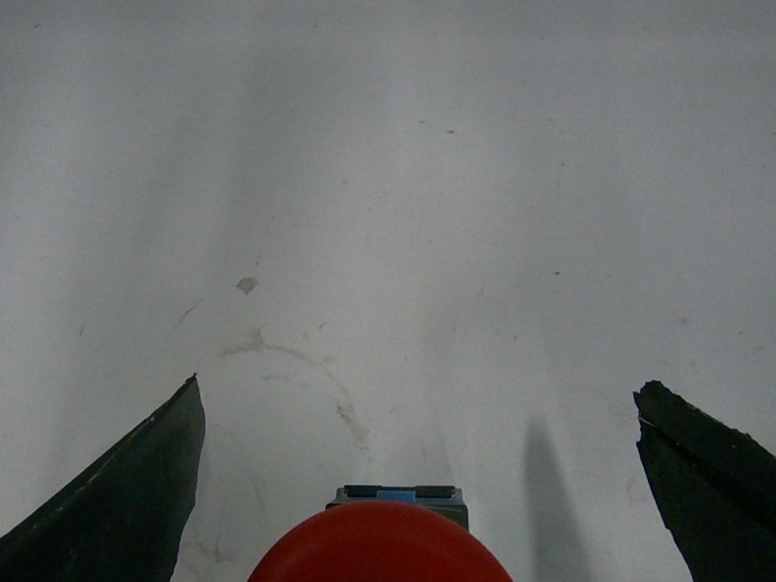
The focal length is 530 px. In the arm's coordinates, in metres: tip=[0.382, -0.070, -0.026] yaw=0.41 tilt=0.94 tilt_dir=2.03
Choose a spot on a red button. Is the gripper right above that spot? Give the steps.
Red button: pixel (382, 556)
Where the gripper would land: (415, 440)
Offset right in the image ≈ -0.005 m
Offset up in the image ≈ -0.023 m
Image right, in the arm's axes = (cos(yaw), sin(yaw)) = (cos(0.41), sin(0.41)) = (0.917, 0.399)
Image up, in the arm's axes = (-sin(yaw), cos(yaw)) = (-0.399, 0.917)
Move = offset right × image right + offset up × image up = -0.005 × (0.917, 0.399) + (-0.023) × (-0.399, 0.917) = (0.005, -0.023) m
New position = tip + move = (0.382, -0.070) + (0.005, -0.023) = (0.387, -0.093) m
Distance to move = √(0.005² + (-0.023)²) = 0.024 m
Lined up (within 0.02 m)? 0.024 ≥ 0.02, so no
